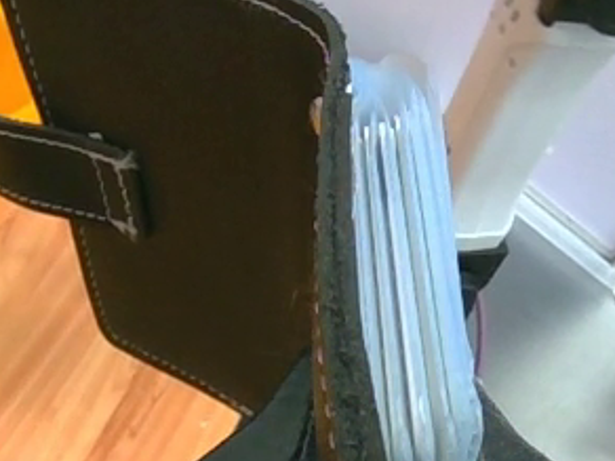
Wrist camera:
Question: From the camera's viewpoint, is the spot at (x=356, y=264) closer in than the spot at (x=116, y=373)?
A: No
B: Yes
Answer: B

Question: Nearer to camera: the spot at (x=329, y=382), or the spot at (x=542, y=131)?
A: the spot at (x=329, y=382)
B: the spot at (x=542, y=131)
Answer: A

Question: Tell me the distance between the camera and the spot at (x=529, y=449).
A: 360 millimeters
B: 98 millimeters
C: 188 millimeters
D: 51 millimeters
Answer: B

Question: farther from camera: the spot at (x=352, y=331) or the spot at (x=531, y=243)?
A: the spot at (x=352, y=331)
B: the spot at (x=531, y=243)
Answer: B

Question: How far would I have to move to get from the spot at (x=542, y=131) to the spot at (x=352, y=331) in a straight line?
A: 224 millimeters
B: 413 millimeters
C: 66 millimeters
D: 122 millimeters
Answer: B

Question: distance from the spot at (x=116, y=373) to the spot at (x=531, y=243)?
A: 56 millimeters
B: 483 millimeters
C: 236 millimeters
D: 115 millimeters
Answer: B

